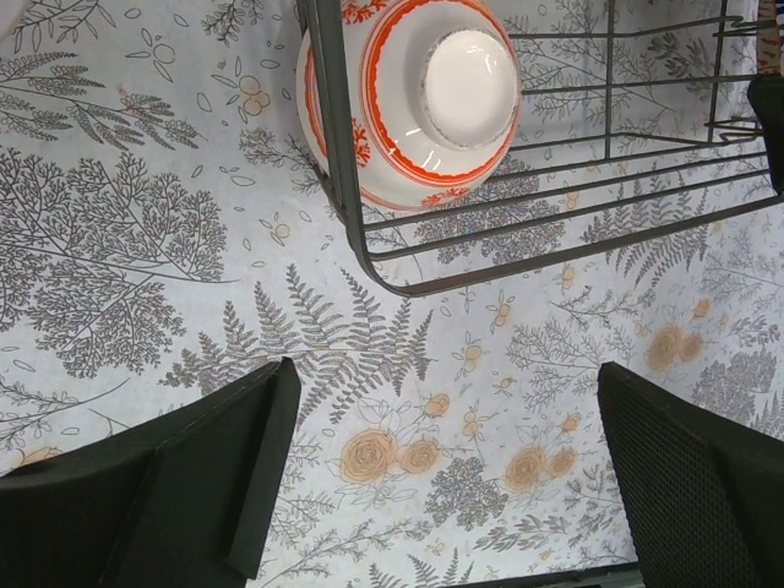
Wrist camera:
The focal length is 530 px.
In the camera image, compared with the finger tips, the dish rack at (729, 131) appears higher.
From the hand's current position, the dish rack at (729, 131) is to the right.
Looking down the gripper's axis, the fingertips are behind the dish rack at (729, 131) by 12.1 inches.
